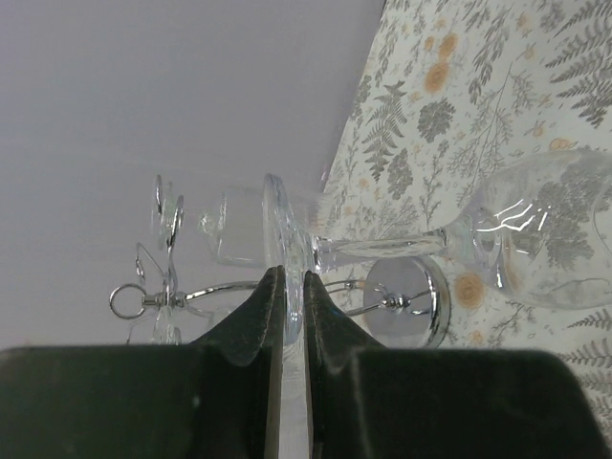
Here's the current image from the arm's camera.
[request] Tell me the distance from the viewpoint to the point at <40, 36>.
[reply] 48.2 cm
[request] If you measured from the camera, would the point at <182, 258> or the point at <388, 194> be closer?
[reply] the point at <388, 194>
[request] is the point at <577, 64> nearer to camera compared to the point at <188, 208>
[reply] yes
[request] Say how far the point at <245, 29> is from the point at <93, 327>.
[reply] 58.3 cm
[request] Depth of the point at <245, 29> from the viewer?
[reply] 57.5 cm
